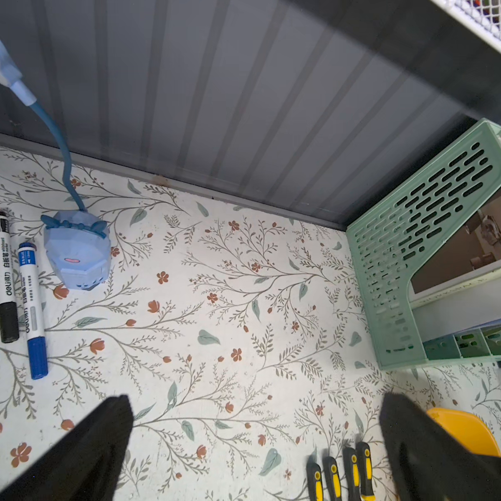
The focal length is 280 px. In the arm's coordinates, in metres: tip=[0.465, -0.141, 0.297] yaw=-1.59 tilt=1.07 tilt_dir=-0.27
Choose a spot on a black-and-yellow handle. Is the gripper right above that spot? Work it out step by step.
Black-and-yellow handle: pixel (329, 463)
Spot straight below the gripper: (153, 426)
Error right in the image ≈ 0.223 m
Error up in the image ≈ -0.040 m
Image right, in the arm's axes = (cos(yaw), sin(yaw)) = (cos(-1.59), sin(-1.59)) = (-0.019, -1.000)
Image up, in the arm's axes = (-sin(yaw), cos(yaw)) = (1.000, -0.019)
Move = error right * image right + error up * image up = 0.223 * (-0.019, -1.000) + (-0.040) * (1.000, -0.019) = (-0.044, -0.222) m
New position = tip + move = (0.465, -0.141) + (-0.044, -0.222) = (0.421, -0.363) m
Distance to move = sqrt((-0.044)^2 + (-0.222)^2) = 0.226 m
Lined up (within 0.02 m)? 0.226 >= 0.02, so no
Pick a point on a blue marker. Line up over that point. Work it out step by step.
Blue marker: pixel (34, 314)
Spot straight below the gripper: (153, 426)
Error right in the image ≈ -0.140 m
Error up in the image ≈ 0.094 m
Image right, in the arm's axes = (cos(yaw), sin(yaw)) = (cos(-1.59), sin(-1.59)) = (-0.019, -1.000)
Image up, in the arm's axes = (-sin(yaw), cos(yaw)) = (1.000, -0.019)
Move = error right * image right + error up * image up = -0.140 * (-0.019, -1.000) + 0.094 * (1.000, -0.019) = (0.097, 0.138) m
New position = tip + move = (0.465, -0.141) + (0.097, 0.138) = (0.562, -0.003) m
Distance to move = sqrt(0.097^2 + 0.138^2) = 0.169 m
Already lined up (within 0.02 m)? 0.169 >= 0.02, so no
